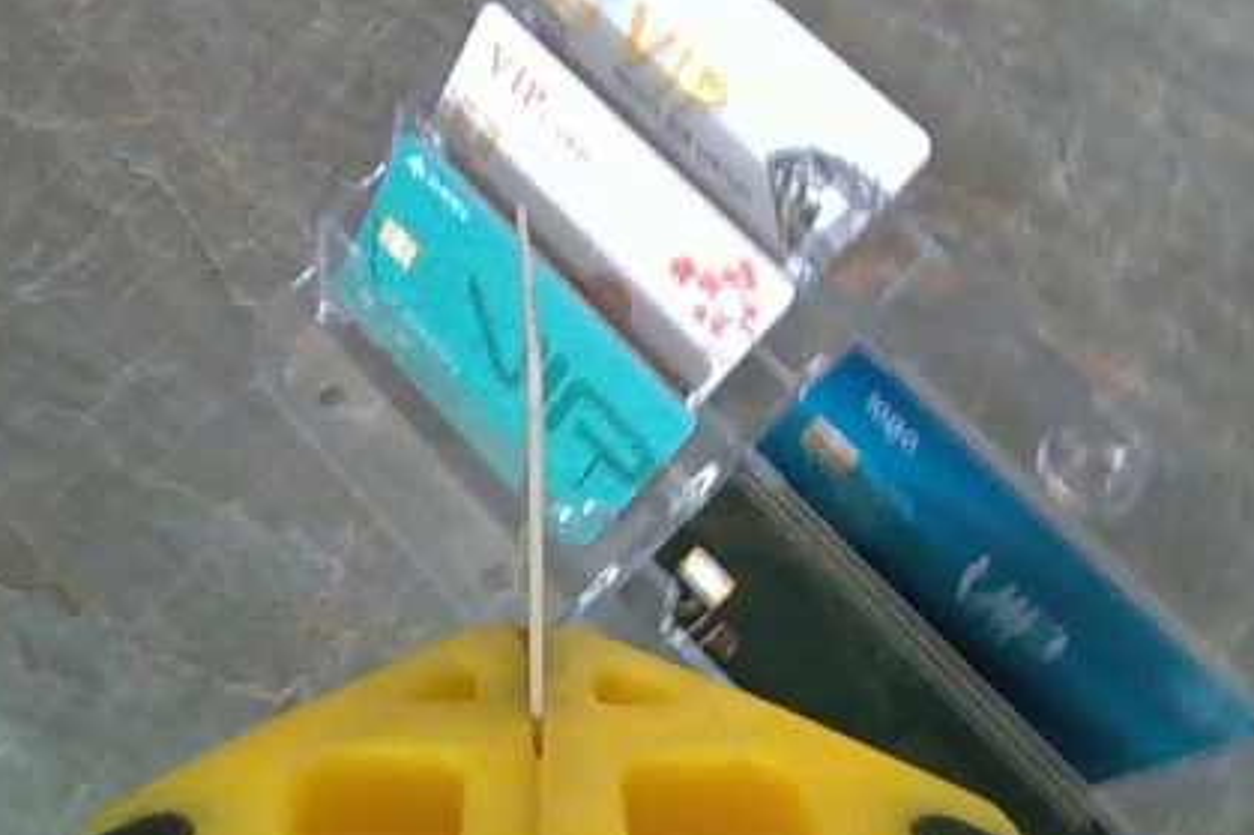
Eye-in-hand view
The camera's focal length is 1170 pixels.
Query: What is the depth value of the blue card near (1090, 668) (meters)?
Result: 0.206
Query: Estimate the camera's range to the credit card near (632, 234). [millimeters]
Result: 235
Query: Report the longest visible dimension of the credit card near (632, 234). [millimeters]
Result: 85
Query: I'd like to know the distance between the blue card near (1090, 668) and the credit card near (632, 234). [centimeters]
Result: 11.4
